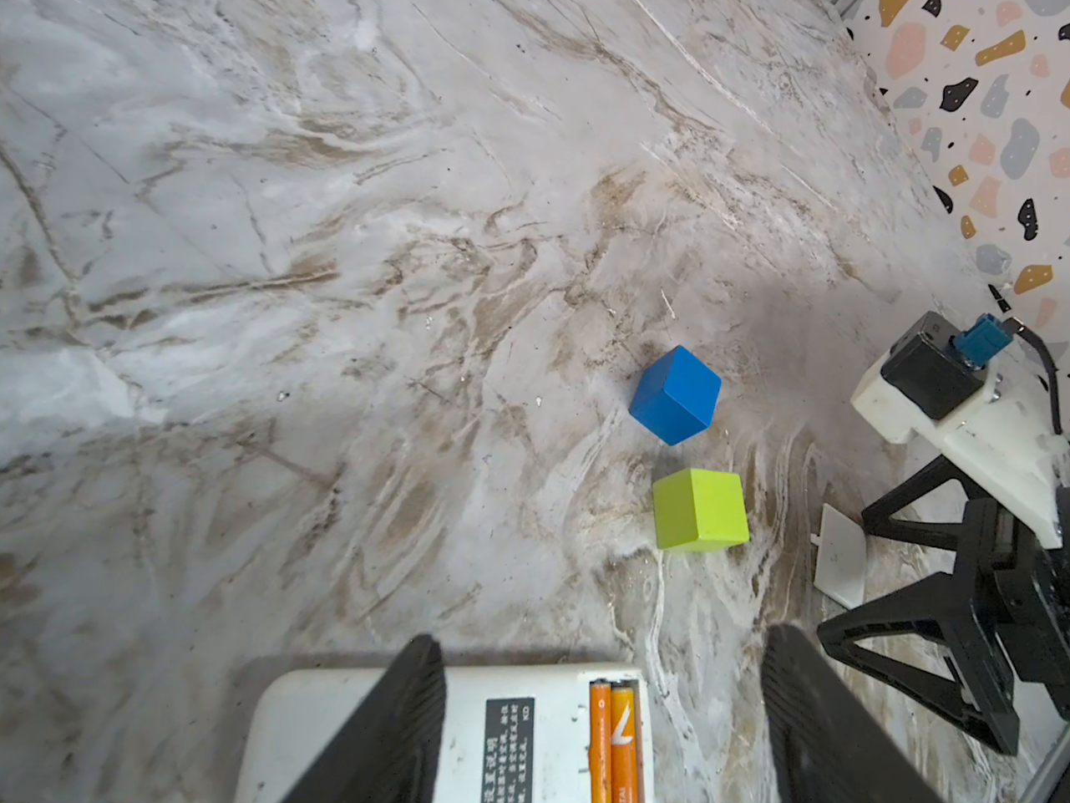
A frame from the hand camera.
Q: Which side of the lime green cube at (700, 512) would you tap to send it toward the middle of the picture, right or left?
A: Right
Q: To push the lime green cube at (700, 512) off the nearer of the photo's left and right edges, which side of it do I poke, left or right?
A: Left
